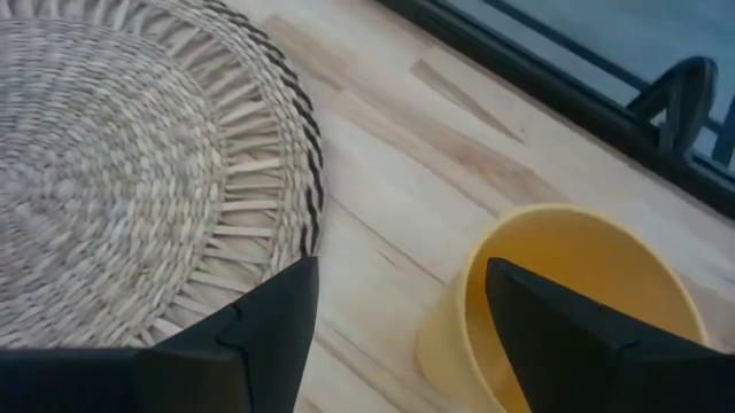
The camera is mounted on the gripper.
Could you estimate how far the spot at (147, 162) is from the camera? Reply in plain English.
From the viewpoint of this photo, the spot at (147, 162) is 23 centimetres away.

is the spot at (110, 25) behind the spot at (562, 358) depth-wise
yes

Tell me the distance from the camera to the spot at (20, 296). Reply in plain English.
The spot at (20, 296) is at a depth of 19 centimetres.

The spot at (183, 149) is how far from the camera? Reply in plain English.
Along the camera's viewing axis, the spot at (183, 149) is 23 centimetres out.

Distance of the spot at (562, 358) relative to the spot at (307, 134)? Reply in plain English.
The distance from the spot at (307, 134) to the spot at (562, 358) is 21 centimetres.

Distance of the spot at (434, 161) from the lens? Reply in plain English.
The spot at (434, 161) is at a depth of 25 centimetres.

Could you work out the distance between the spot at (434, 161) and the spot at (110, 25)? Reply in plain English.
In the real scene, the spot at (434, 161) and the spot at (110, 25) are separated by 25 centimetres, point to point.

